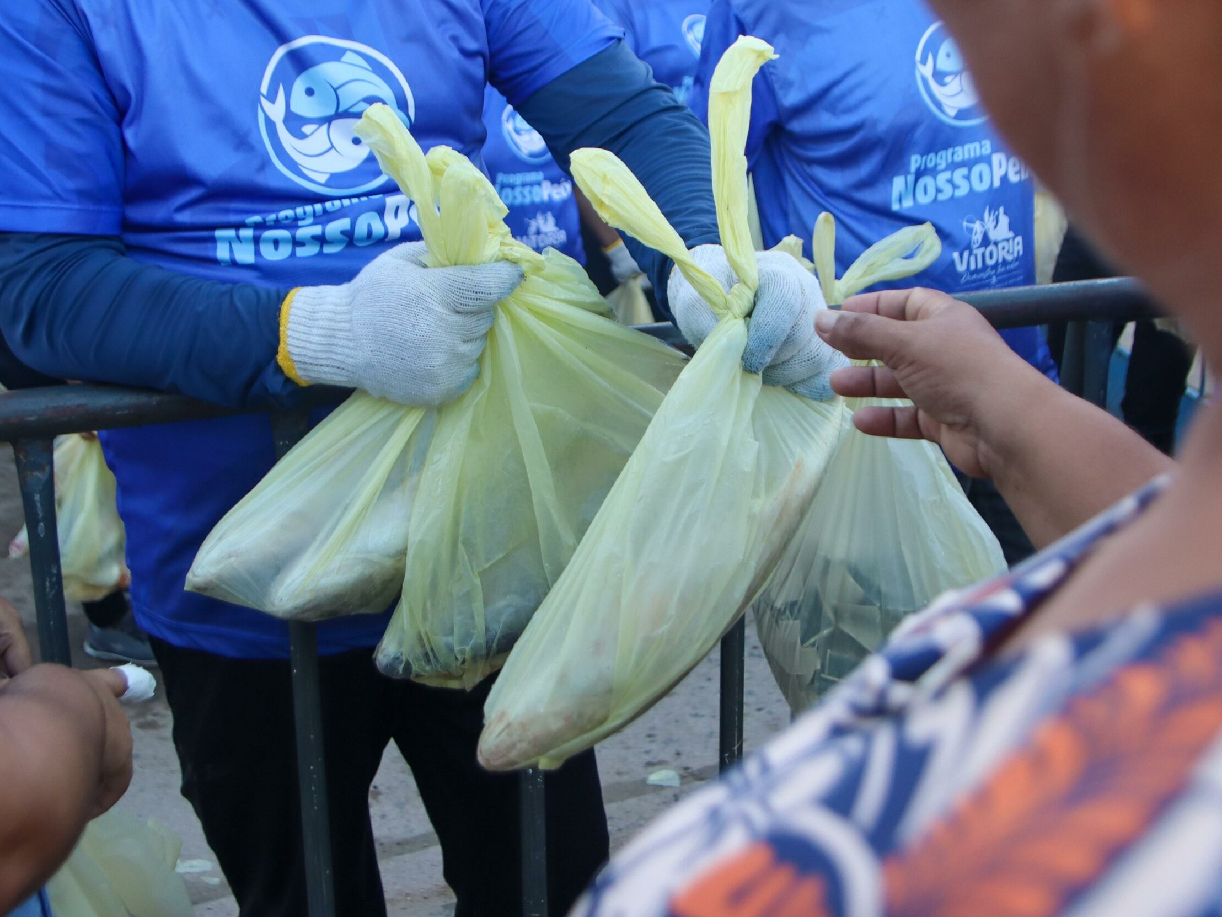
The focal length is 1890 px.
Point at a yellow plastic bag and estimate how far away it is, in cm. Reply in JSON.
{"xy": [666, 495], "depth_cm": 124.1}
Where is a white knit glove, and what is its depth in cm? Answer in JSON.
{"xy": [395, 326], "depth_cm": 127.5}
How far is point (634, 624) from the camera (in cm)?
121.9
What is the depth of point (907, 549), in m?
1.358
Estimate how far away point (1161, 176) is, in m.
0.739
